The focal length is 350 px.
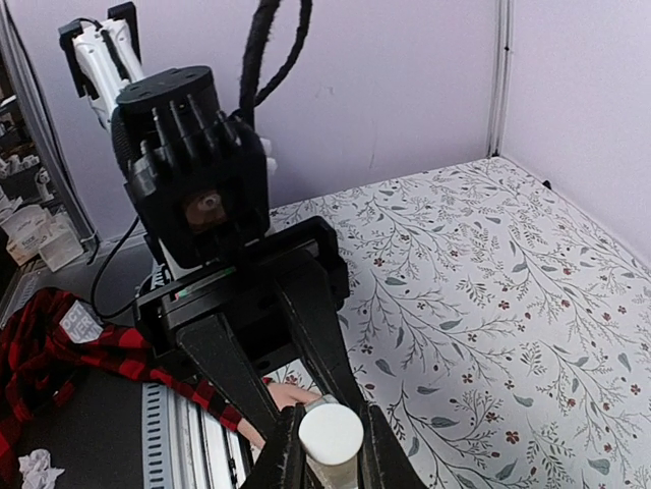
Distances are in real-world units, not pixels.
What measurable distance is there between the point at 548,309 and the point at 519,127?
20.29 inches

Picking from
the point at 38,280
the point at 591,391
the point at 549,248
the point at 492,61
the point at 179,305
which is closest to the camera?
the point at 179,305

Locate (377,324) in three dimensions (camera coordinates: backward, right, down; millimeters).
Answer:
(-456, 69, 111)

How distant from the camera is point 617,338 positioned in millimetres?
364

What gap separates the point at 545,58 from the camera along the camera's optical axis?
0.579m

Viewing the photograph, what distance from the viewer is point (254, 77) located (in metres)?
0.104

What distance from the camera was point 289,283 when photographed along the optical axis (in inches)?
5.30

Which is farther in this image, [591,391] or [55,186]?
[55,186]

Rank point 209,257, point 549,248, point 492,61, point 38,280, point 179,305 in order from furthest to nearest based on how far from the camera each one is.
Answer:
point 492,61 > point 38,280 > point 549,248 > point 179,305 > point 209,257

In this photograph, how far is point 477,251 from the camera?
0.544m

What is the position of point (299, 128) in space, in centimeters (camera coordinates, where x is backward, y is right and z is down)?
(-69.1, -5.6, -23.3)

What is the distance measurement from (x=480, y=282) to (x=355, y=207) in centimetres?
28.9

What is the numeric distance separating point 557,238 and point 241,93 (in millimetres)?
630

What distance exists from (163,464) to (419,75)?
0.832 meters

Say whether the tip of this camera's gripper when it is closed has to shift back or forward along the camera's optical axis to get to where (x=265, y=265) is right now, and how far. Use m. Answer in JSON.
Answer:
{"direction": "forward", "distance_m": 0.051}

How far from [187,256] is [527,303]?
488 mm

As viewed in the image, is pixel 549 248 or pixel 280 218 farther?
pixel 280 218

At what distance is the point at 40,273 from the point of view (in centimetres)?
62.3

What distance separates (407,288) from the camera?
1.642 feet

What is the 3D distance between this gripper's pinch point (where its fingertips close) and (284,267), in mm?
66

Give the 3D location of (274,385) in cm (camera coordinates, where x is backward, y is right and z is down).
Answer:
(-37.2, -6.0, 16.4)

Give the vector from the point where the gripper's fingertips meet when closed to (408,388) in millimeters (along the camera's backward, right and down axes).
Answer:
(-284, 95, 120)

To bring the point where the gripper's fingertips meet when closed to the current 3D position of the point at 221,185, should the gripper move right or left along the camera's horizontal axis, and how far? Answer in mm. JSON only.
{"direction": "left", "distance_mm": 29}

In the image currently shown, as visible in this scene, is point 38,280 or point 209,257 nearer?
point 209,257

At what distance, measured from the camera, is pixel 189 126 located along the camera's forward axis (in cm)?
7.8

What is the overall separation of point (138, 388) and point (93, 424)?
89 mm

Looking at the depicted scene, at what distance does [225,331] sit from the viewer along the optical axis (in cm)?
12.3
